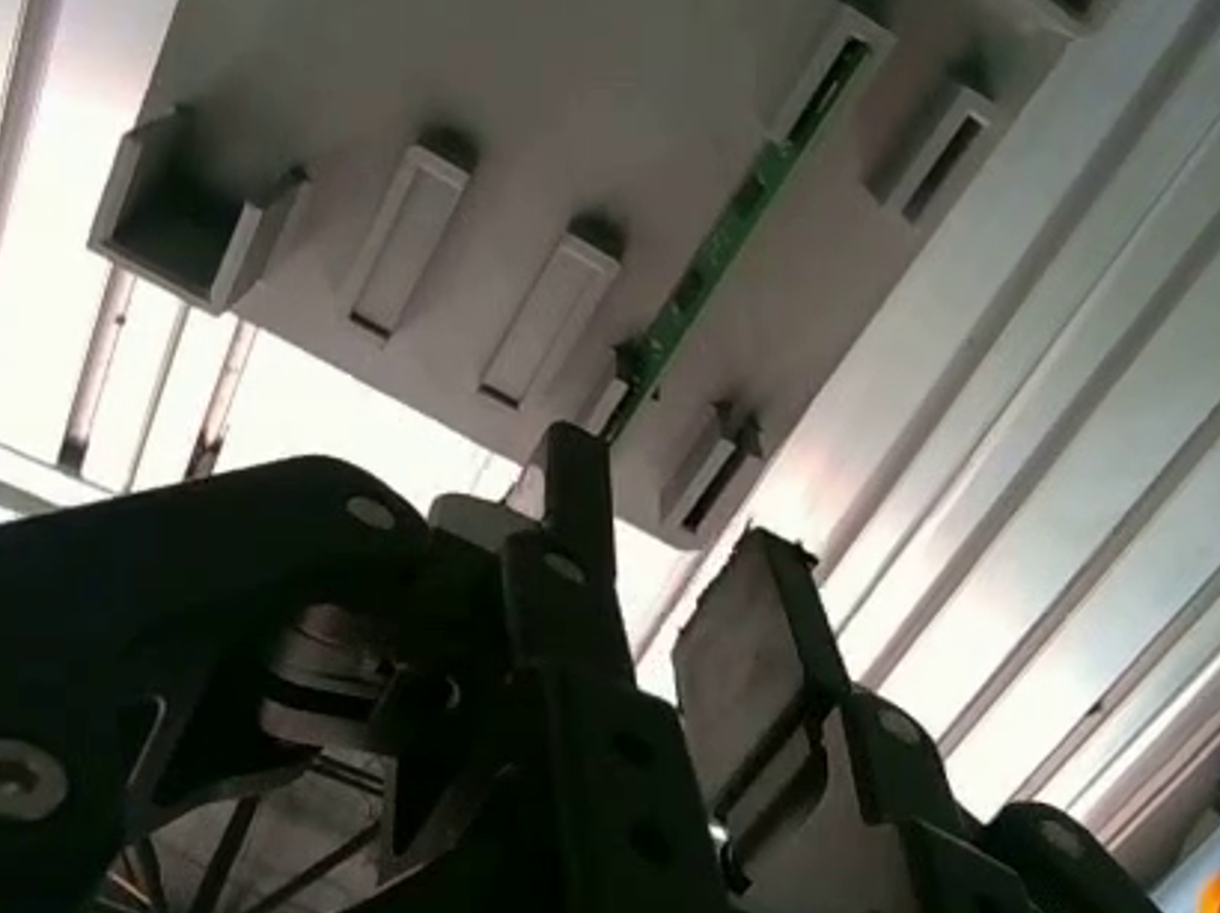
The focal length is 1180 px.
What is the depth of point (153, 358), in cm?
36.8
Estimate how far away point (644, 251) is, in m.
0.336
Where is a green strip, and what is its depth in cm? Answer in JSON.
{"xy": [644, 358], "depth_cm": 34.1}
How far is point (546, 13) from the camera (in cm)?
30.6
